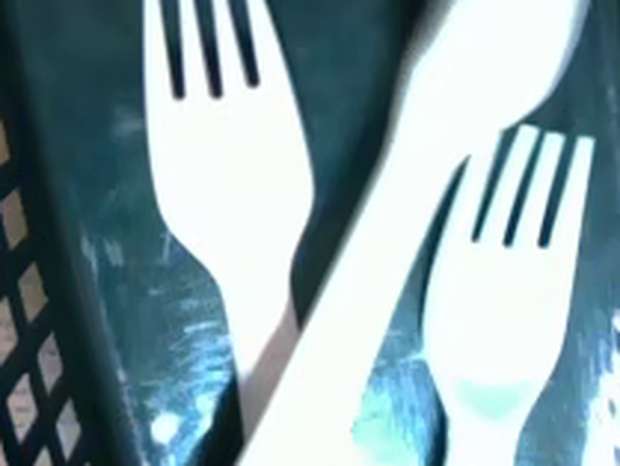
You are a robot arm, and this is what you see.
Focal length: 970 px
Looking at this photo, what's the depth of pixel (576, 384)?
a: 18 cm
b: 76 cm
c: 37 cm

a

How much is the distance from pixel (51, 375) to pixel (562, 449)?
a: 17 cm
b: 6 cm
c: 10 cm
d: 30 cm

c

what depth is pixel (559, 185) at
a: 80 cm
b: 8 cm
c: 17 cm
d: 37 cm

c

How far does the camera sit from pixel (485, 179)?
a: 8 cm
b: 2 cm
c: 16 cm
d: 4 cm

c

How much distance separates the camera from pixel (591, 10)?
a: 16 cm
b: 28 cm
c: 47 cm
d: 10 cm

a

How far would I have to move to get from pixel (576, 384) to pixel (538, 327) in a straight line?
a: 9 cm
b: 2 cm
c: 4 cm

b

What's the distance to pixel (562, 449) from the camera position?
a: 41 cm
b: 19 cm

b

Depth to pixel (538, 327), please.
a: 17 cm
b: 75 cm
c: 36 cm

a

